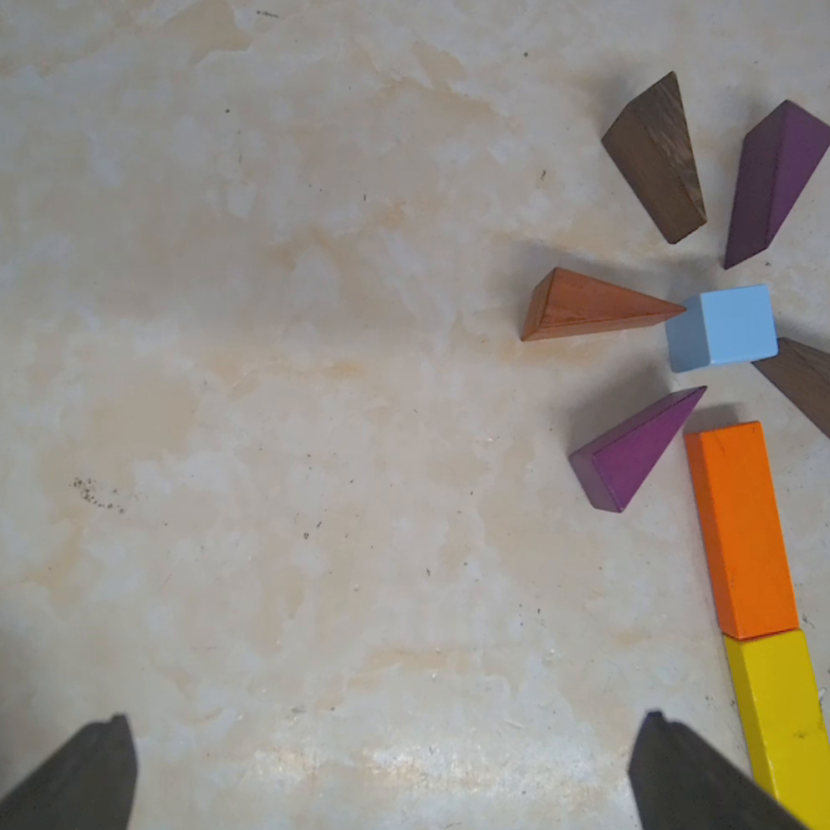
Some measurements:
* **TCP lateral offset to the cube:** right 15 cm
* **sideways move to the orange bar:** right 17 cm
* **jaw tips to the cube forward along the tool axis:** 17 cm
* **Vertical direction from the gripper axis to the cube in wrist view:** up
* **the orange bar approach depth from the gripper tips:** 14 cm
